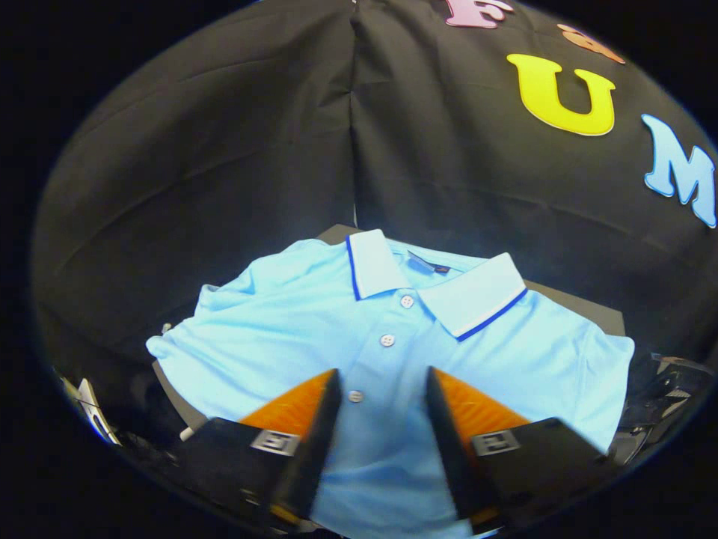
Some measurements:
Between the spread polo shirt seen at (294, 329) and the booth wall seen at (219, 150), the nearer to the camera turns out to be the spread polo shirt.
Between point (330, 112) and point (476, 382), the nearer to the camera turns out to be point (476, 382).
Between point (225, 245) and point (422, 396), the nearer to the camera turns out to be point (422, 396).
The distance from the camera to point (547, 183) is 47.7 centimeters.
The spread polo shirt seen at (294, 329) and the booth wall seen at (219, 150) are 53.4 centimeters apart.
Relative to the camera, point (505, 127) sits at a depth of 45.4 centimeters.
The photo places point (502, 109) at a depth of 42.5 centimeters.
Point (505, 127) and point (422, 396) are 70.5 centimeters apart.
